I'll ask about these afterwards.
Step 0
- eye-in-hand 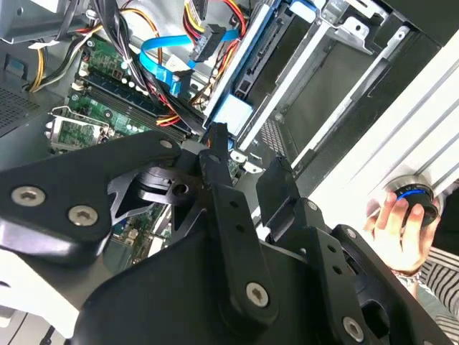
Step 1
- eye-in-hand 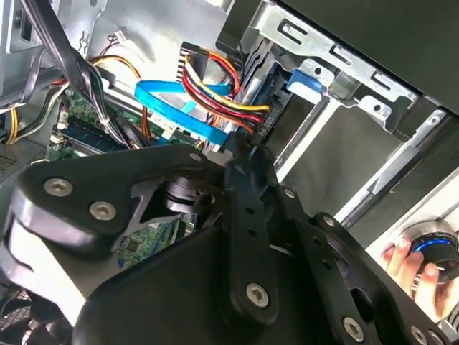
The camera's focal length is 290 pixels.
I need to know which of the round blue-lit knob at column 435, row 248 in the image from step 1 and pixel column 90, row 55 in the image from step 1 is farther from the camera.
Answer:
the round blue-lit knob at column 435, row 248 in the image from step 1
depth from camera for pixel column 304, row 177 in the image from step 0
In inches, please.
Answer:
around 8.8 inches
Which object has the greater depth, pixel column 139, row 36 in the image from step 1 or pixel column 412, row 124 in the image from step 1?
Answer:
pixel column 139, row 36 in the image from step 1
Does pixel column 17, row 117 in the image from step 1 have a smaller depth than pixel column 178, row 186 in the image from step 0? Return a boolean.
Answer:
false
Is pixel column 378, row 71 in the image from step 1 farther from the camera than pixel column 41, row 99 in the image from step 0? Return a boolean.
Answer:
false
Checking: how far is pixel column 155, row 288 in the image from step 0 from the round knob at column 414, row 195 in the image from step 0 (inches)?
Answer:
around 17.5 inches
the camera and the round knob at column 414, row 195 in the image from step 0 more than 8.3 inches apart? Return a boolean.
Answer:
true
